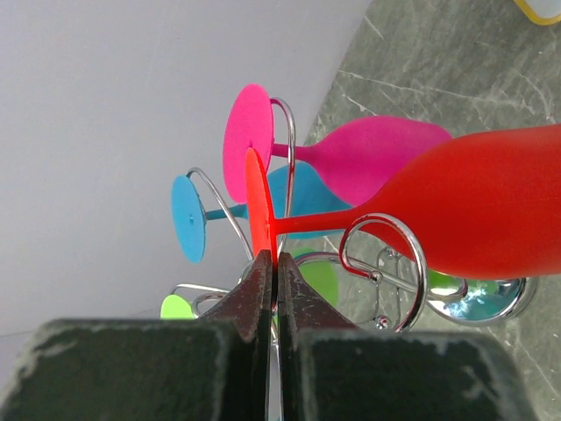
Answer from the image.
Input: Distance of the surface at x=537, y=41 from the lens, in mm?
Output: Close to 379 mm.
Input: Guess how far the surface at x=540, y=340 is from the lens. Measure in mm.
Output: Depth: 370 mm.
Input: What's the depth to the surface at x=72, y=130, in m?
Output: 0.449 m or so.
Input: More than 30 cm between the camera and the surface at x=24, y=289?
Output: Yes.
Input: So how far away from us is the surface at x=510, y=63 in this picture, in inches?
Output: Looks like 15.7 in.
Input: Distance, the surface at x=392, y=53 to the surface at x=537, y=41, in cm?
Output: My estimate is 19.2 cm.
